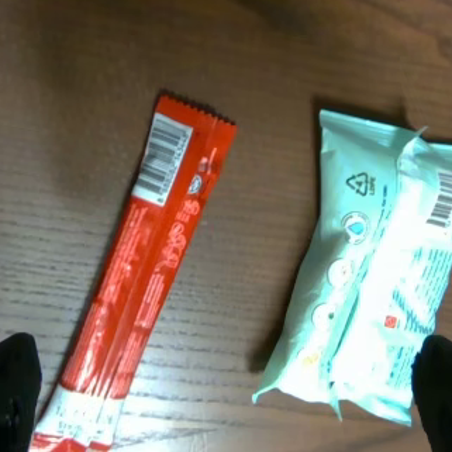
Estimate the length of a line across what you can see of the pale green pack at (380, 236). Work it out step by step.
Actual size ≈ 12.1 cm
Edge pixels: (342, 399), (405, 130)
Size in the image = √((405 - 342)² + (399 - 130)²) = 276 px
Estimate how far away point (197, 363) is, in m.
0.205
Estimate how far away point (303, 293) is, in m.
0.191
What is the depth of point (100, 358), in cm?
18.6
